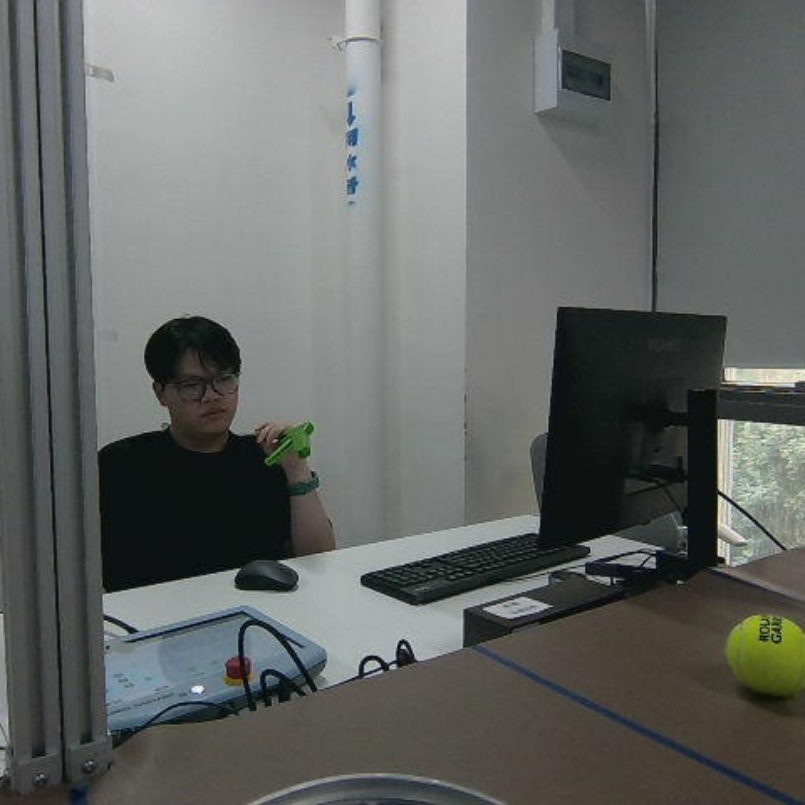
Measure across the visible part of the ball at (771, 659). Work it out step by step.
Actual size ≈ 6.7 cm
Edge pixels: (771, 614), (771, 695)
Size in the image = 695 - 614 = 81 px
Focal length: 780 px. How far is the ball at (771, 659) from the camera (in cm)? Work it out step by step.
Depth = focal length · actual size / size in the image = 780 · 6.7 / 81 = 64.5 cm
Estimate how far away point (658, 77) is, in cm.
292.6
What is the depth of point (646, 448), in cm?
115.7
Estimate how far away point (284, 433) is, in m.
1.552
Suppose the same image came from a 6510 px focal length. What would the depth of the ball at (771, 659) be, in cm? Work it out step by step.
Depth = focal length · actual size / size in the image = 6510 · 6.7 / 81 = 538.5 cm
